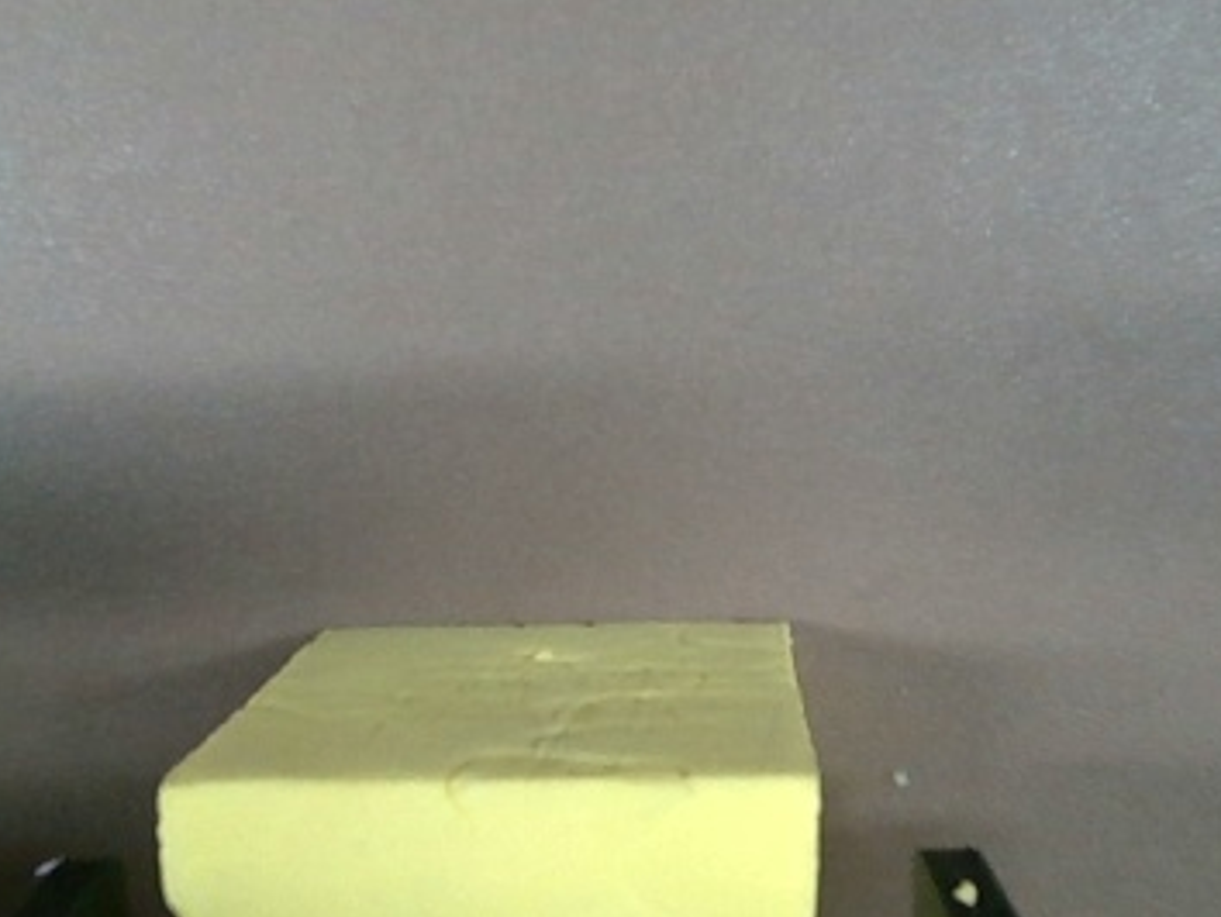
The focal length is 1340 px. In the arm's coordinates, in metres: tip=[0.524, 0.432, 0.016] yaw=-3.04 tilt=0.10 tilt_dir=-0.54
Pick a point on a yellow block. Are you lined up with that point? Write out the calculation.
Yellow block: pixel (491, 860)
Spot straight below the gripper: (527, 870)
Gap right in the picture: about 0.003 m
Gap up in the picture: about 0.020 m
Picture right, in the arm's axes = (cos(yaw), sin(yaw)) = (cos(-3.04), sin(-3.04)) = (-0.995, -0.101)
Picture up, in the arm's axes = (-sin(yaw), cos(yaw)) = (0.101, -0.995)
Move = gap right * picture right + gap up * picture up = 0.003 * (-0.995, -0.101) + 0.020 * (0.101, -0.995) = (-0.001, -0.020) m
Goal = tip + move = (0.524, 0.432) + (-0.001, -0.020) = (0.523, 0.412) m
Distance to move = sqrt((-0.001)^2 + (-0.020)^2) = 0.02002 m
Lined up (within 0.02 m)? 0.02002 >= 0.02, so no
